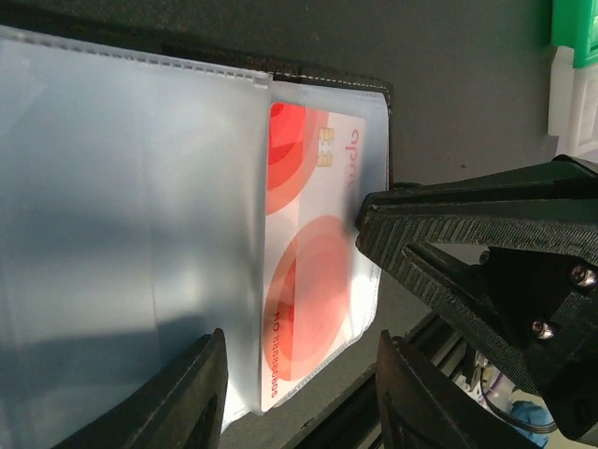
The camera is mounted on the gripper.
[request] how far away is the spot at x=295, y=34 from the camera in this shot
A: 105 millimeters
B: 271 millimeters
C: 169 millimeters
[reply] A
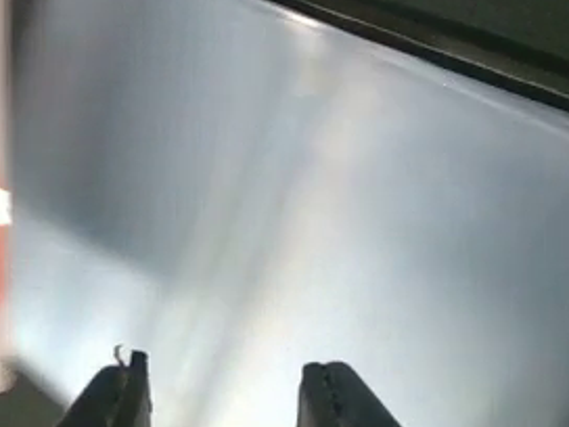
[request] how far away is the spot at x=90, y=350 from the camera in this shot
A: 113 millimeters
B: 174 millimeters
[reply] B
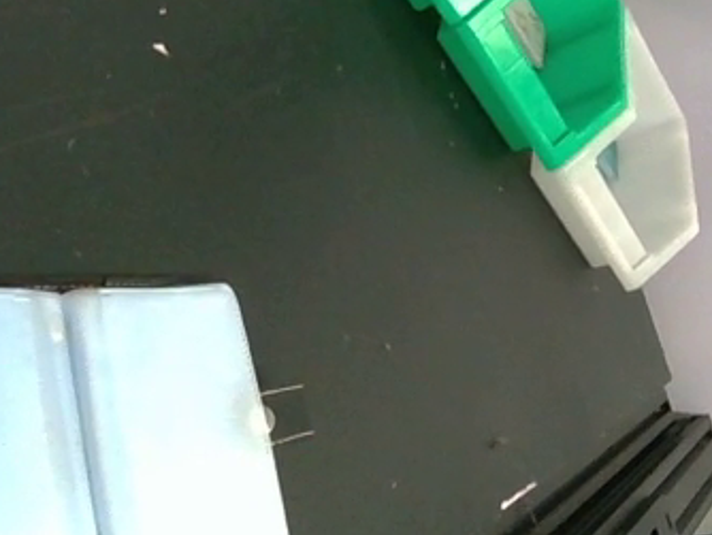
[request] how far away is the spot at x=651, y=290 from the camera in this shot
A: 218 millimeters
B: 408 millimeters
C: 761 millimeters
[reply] C
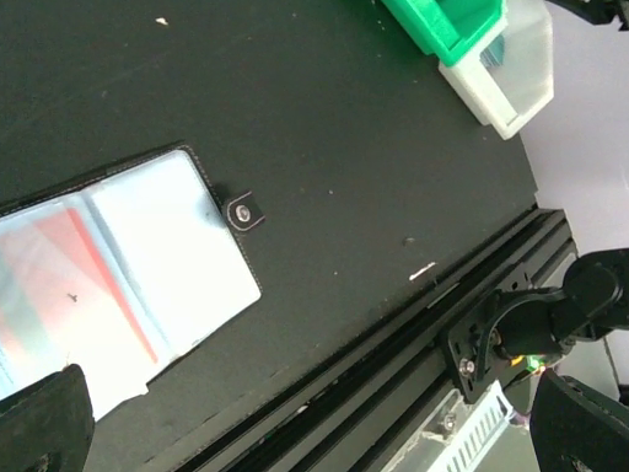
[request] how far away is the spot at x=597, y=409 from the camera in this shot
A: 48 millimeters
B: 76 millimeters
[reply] B
